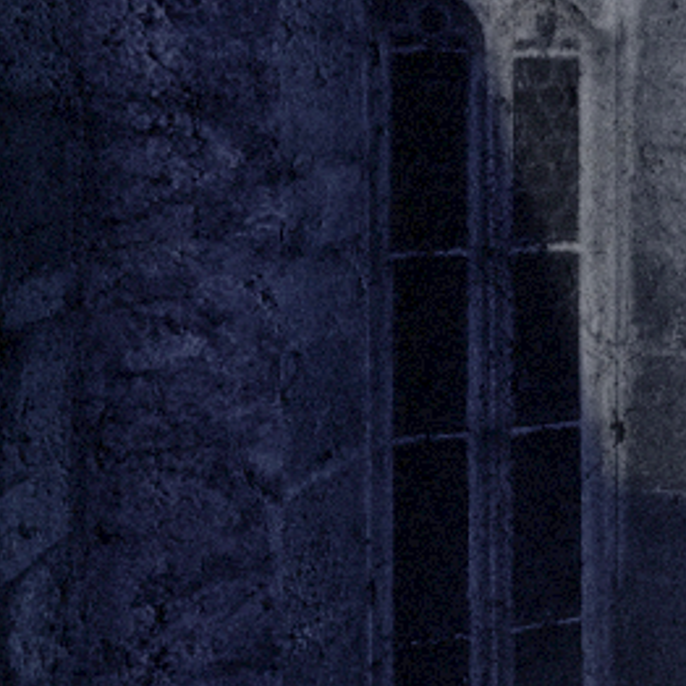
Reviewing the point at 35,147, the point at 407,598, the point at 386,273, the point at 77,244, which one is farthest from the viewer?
the point at 407,598

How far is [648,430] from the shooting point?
8.87 feet

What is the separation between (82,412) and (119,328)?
21cm

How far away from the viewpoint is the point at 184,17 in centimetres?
205

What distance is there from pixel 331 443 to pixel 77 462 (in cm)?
63

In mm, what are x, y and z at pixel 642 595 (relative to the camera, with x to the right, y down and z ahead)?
(1007, 827, 2850)

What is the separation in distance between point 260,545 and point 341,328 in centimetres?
58

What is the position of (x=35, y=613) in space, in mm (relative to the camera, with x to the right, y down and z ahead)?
(-623, 548, 2162)

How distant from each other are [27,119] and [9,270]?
1.04 feet

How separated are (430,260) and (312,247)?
1.46 ft

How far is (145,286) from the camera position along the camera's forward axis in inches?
86.4

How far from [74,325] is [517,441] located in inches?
53.3

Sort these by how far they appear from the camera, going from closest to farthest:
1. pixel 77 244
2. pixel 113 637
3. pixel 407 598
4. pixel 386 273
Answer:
pixel 77 244
pixel 113 637
pixel 386 273
pixel 407 598

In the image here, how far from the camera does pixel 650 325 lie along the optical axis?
2.61 metres

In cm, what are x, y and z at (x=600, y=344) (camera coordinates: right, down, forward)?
(85, 1, 270)

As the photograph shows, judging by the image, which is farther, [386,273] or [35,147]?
[386,273]

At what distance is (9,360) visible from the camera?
196 centimetres

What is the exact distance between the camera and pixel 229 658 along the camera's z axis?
2460mm

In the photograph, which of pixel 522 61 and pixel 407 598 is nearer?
pixel 522 61

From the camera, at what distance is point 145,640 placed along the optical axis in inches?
94.9

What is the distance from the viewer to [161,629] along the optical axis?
2409 millimetres

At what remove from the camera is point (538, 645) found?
115 inches

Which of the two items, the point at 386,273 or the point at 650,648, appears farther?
the point at 650,648
